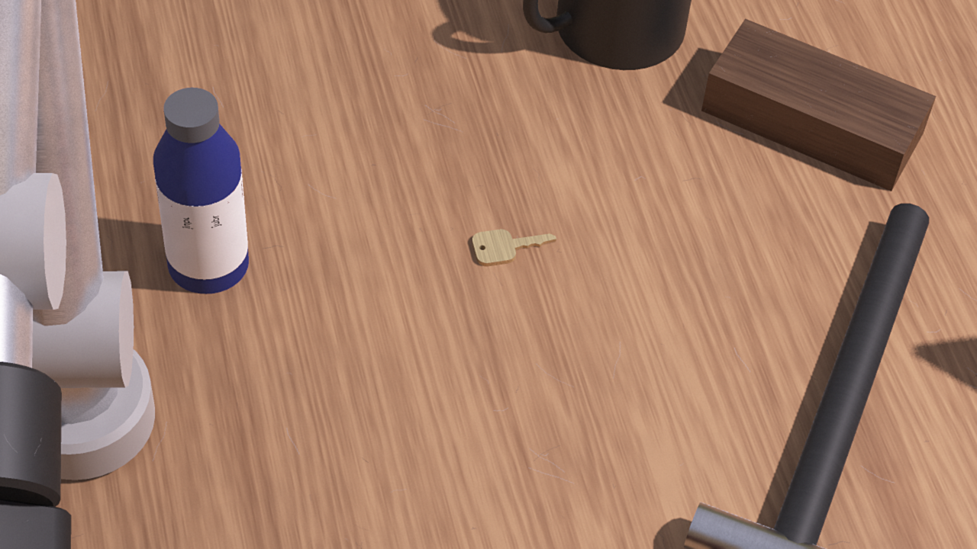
What distance is the bottle @ (x=200, y=195) from the camera at?
A: 107.8 centimeters
B: 204.9 centimeters
C: 29.8 centimeters
D: 56.7 centimeters
A
What distance is the block @ (x=817, y=104) from the camera at?
A: 219.1 centimeters
B: 122.2 centimeters
C: 704.4 centimeters
D: 392.9 centimeters
B
What distance is the key @ (x=503, y=245) from the camera at?
A: 195.7 centimeters
B: 118.1 centimeters
B
What distance is the surface at (x=894, y=360) from the camera at?
A: 191.0 centimeters
B: 318.1 centimeters
C: 114.6 centimeters
C
What distance is the surface at (x=182, y=213) from the camera at?
A: 109.2 centimeters
B: 52.0 centimeters
A
